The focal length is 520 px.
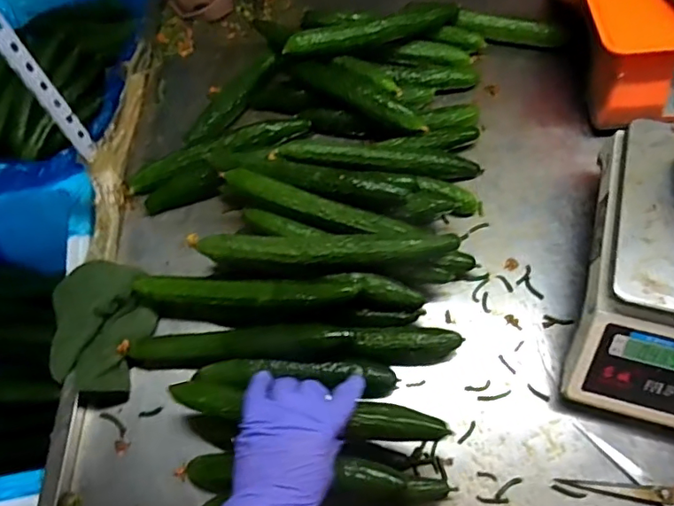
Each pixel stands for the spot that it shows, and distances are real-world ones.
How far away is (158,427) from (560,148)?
1.989ft

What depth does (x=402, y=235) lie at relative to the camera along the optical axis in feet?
1.849

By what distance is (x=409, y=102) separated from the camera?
71.1 cm

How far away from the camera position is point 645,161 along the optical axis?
55.7 centimetres

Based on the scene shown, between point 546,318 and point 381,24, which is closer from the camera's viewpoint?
point 546,318

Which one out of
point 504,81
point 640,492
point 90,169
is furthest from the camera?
point 504,81

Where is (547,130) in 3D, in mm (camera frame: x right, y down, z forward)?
(283, -162, 715)

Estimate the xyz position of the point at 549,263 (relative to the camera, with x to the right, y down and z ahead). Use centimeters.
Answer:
(25.7, 1.4, 63.1)

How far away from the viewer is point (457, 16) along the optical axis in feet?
2.545

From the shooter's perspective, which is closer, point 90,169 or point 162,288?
point 162,288

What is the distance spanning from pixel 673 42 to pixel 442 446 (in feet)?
1.773

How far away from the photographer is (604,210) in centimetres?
56.3

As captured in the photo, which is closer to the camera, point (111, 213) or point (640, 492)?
point (640, 492)

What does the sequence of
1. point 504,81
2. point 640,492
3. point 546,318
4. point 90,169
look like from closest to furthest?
point 640,492, point 546,318, point 90,169, point 504,81

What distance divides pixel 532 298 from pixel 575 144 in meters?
0.240

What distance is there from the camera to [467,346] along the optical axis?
0.580 m

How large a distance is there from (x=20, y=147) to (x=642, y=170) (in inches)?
37.69

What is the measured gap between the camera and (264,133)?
2.262ft

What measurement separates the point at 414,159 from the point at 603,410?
0.353 meters

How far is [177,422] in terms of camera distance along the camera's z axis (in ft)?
1.809

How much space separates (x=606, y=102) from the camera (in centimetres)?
66.9

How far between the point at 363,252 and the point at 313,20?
45.0cm

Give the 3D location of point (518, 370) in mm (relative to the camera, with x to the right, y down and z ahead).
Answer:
(200, 130, 565)
